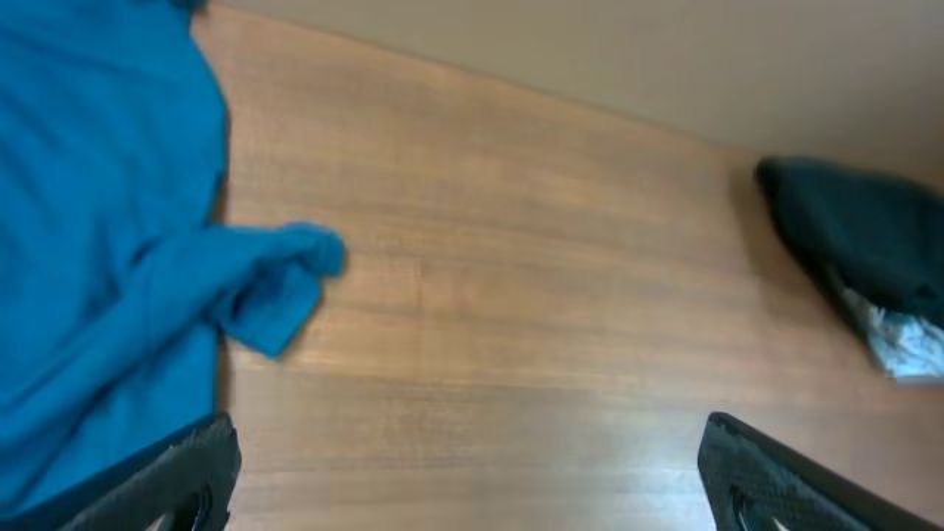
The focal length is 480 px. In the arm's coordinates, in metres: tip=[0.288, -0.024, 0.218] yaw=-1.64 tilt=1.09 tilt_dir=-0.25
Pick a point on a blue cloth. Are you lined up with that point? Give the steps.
Blue cloth: pixel (129, 278)
Spot straight below the gripper: below the image
Offset right in the image ≈ -0.151 m
Offset up in the image ≈ 0.133 m
Image right, in the arm's axes = (cos(yaw), sin(yaw)) = (cos(-1.64), sin(-1.64)) = (-0.069, -0.998)
Image up, in the arm's axes = (-sin(yaw), cos(yaw)) = (0.998, -0.069)
Move = offset right × image right + offset up × image up = -0.151 × (-0.069, -0.998) + 0.133 × (0.998, -0.069) = (0.143, 0.142) m
Target = tip + move = (0.288, -0.024) + (0.143, 0.142) = (0.431, 0.118) m
Distance to move = √(0.143² + 0.142²) = 0.202 m
Lined up (within 0.02 m)? 0.202 ≥ 0.02, so no
